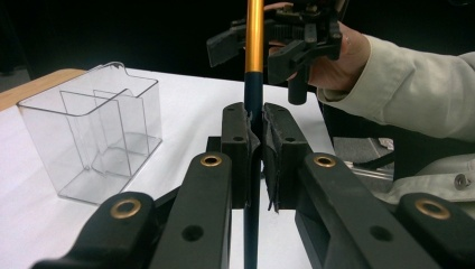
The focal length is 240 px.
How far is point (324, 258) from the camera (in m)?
0.07
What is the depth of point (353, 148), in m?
1.56
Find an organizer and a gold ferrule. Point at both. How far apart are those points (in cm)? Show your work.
Organizer: at (91, 119), depth ≈ 18.9 cm
Gold ferrule: at (254, 27), depth ≈ 9.8 cm
Offset in the image plane ≈ 12.5 cm
Depth offset = 18.9 - 9.8 = 9.1 cm
Total distance = √(offset in the image plane² + depth offset²) = √(12.5² + 9.1²) = 15.5 cm
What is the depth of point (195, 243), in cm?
4.8
